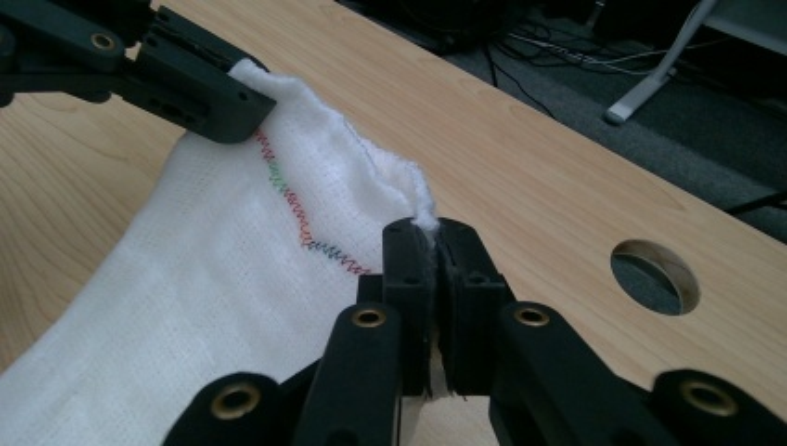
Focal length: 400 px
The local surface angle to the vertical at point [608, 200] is 90°.
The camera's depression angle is 52°.
